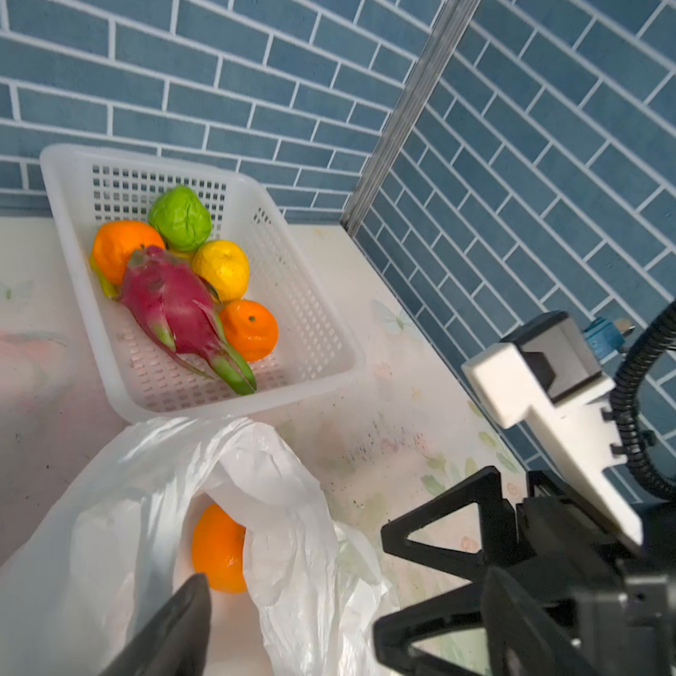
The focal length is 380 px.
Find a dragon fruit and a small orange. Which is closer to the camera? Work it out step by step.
Dragon fruit: at (164, 292), depth: about 38.6 cm
Small orange: at (250, 327), depth: about 46.1 cm
Depths: 38.6 < 46.1
Closer to the camera: dragon fruit
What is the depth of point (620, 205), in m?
0.53
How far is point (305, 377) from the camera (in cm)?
49.7
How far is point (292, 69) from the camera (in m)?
0.55
